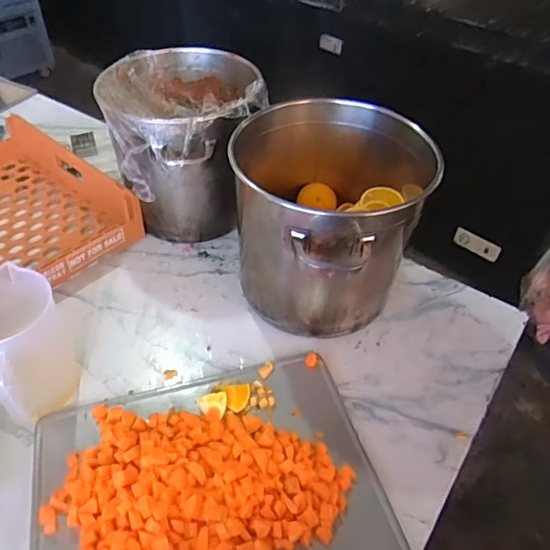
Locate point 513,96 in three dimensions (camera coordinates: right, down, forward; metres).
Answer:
(0.672, -0.508, 1.394)

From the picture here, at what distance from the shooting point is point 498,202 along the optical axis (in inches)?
61.87

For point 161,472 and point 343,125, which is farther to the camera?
point 343,125

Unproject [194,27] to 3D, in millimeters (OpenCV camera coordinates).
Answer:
(-412, -1259, 2369)

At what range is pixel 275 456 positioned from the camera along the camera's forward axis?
66.0 centimetres

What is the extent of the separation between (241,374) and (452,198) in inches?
50.24

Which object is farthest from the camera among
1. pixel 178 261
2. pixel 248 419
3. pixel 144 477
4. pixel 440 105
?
pixel 440 105

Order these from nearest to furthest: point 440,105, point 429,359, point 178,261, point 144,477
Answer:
1. point 144,477
2. point 429,359
3. point 178,261
4. point 440,105

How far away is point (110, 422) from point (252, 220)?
370 mm

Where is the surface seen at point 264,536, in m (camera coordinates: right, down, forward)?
(-0.015, 0.322, 0.595)

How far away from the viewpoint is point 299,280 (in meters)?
0.764

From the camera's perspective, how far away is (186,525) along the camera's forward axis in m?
0.592

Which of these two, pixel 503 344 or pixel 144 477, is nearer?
pixel 144 477

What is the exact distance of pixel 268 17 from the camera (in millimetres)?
2215

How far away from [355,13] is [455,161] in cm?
75.9

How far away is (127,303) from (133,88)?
437 millimetres

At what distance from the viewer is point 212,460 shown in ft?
2.117

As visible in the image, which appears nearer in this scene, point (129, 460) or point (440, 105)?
point (129, 460)

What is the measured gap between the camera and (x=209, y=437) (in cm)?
68.1

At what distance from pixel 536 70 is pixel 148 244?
109.9 cm

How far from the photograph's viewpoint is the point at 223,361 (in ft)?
2.607

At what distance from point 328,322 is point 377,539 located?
0.313 metres

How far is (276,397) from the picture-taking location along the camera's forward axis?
746 millimetres
